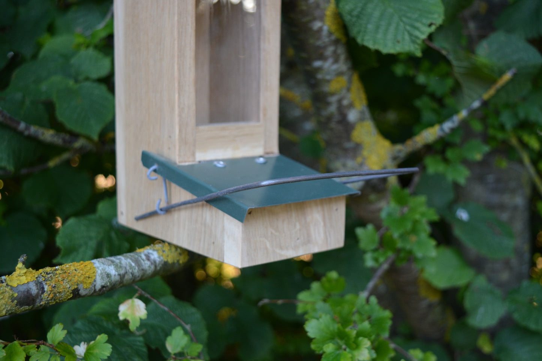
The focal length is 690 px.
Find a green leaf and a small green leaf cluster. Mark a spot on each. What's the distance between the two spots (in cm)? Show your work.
Green leaf: pixel (89, 239), depth ≈ 81.6 cm
Small green leaf cluster: pixel (344, 322), depth ≈ 73.9 cm
Difference in the image plane ≈ 30.5 cm
Depth difference = 81.6 − 73.9 = 7.7 cm
Total distance = √(difference in the image plane² + depth difference²) = √(30.5² + 7.7²) = 31.5 cm
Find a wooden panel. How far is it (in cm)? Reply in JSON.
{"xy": [293, 230], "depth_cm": 72.1}
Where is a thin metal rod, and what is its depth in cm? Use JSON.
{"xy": [285, 181], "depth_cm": 63.4}
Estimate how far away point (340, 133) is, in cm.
97.6
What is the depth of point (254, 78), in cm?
79.6
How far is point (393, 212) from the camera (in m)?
0.895
